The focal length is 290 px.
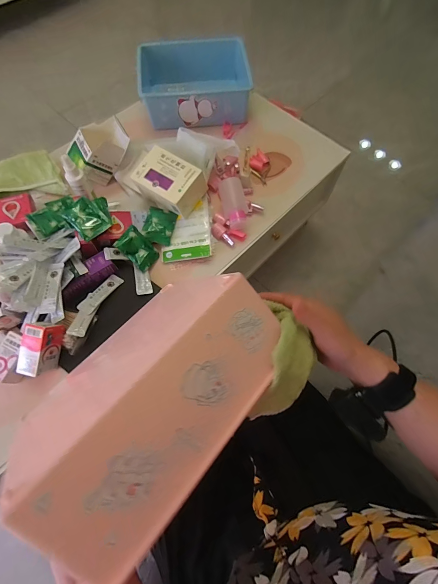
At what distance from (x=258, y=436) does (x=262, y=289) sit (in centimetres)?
65.7

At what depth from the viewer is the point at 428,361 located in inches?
21.31

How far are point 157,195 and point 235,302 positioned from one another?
47.7 centimetres

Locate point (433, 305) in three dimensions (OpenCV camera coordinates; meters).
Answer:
(0.461, 0.028, 0.604)

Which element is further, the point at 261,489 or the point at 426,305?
the point at 426,305

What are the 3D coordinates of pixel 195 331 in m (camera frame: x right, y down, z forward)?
(-0.022, 0.038, 0.275)

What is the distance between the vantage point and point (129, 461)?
238 mm

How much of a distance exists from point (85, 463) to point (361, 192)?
1.416 meters

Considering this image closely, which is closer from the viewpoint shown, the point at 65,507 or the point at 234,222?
the point at 65,507

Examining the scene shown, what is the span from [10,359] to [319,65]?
2148 mm

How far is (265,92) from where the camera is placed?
1.745 m

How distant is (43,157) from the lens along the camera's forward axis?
782mm

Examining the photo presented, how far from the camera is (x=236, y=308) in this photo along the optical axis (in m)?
0.301

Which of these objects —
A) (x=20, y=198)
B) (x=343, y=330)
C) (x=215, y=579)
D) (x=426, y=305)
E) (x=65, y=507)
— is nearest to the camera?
(x=65, y=507)

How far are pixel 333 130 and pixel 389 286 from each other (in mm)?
1272

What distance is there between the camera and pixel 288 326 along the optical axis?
1.043 feet

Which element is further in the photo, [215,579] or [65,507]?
[215,579]

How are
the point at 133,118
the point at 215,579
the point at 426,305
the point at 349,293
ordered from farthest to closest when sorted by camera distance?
the point at 349,293 > the point at 133,118 > the point at 426,305 > the point at 215,579

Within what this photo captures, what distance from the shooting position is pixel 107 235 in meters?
0.658

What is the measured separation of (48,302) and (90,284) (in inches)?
3.68

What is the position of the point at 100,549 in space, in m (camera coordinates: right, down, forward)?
(-0.091, 0.199, 0.221)

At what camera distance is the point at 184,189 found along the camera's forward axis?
2.174 ft

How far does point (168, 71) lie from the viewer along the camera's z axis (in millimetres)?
948
